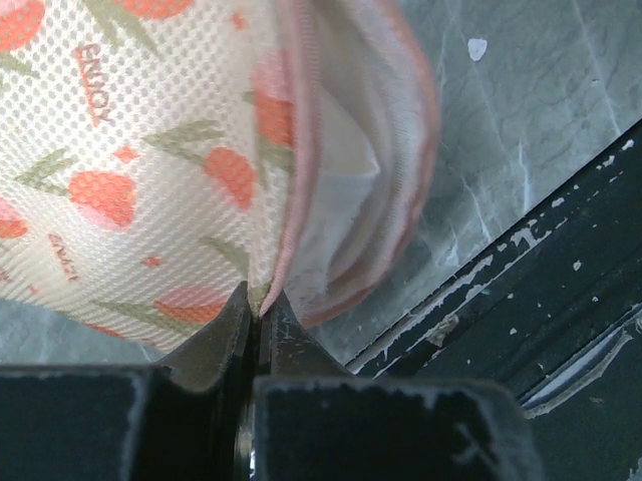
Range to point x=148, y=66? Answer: Around 12.0 cm.
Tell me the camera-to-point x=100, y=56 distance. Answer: Around 11.8 cm.
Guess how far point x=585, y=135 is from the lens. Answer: Around 20.7 cm.
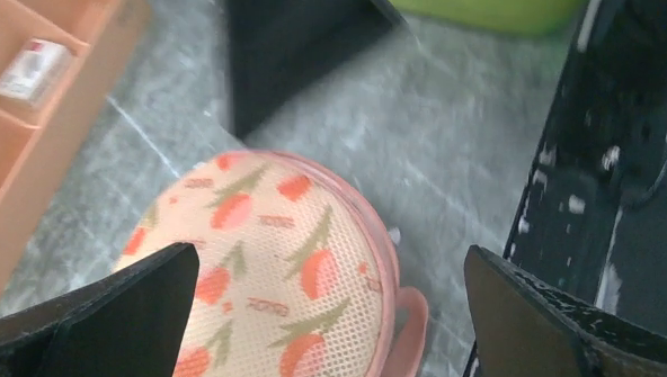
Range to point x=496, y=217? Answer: Around 33.8 cm.
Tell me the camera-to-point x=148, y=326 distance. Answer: Around 11.6 cm.
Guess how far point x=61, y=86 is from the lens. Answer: Around 36.5 cm.
